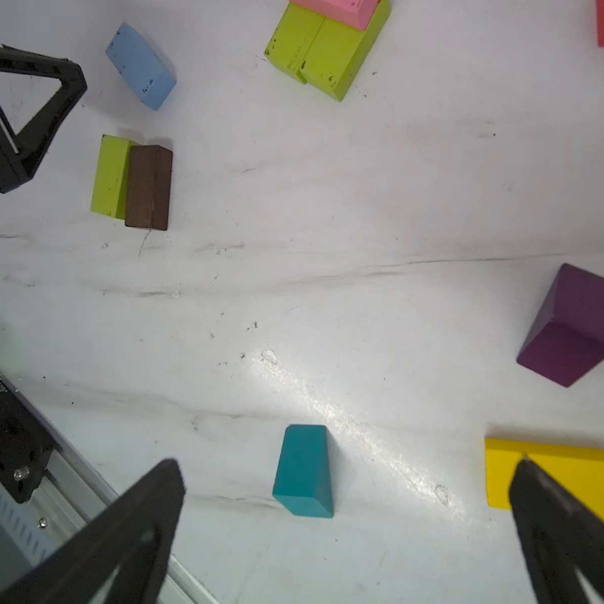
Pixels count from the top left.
> Horizontal and vertical move so the jaws point at the teal block near [303, 483]?
A: right 0.9 inches and up 4.2 inches B: left 0.9 inches and down 4.2 inches C: left 0.9 inches and up 4.2 inches D: right 0.9 inches and down 4.2 inches
B
> Horizontal alignment with the yellow block near [585, 470] requires moving which way, left or right?
A: right B: left
A
> How far must the end effector travel sideways and vertically to aim directly at the brown block near [149, 158]?
A: right 5.8 inches and up 2.1 inches B: right 5.8 inches and down 2.1 inches C: left 5.8 inches and down 2.1 inches D: left 5.8 inches and up 2.1 inches
D
